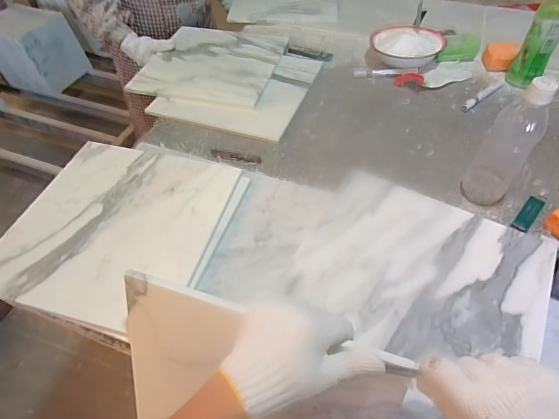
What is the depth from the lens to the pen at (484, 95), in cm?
76.8
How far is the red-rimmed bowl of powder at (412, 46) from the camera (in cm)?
85.0
